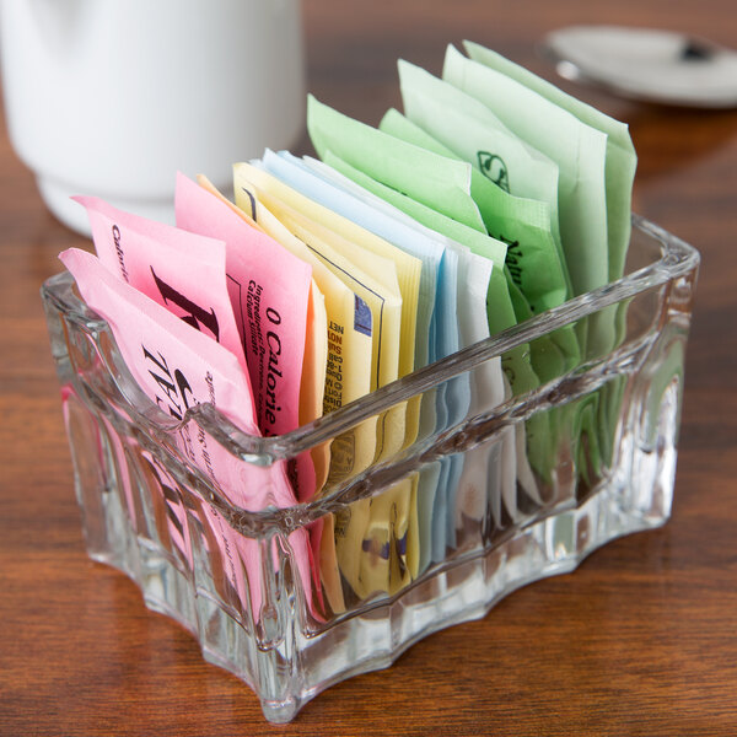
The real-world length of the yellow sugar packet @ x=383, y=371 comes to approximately 59 millimeters.
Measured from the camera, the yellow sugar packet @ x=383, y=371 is 314 millimeters away.
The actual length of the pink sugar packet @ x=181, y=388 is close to 70 millimeters.
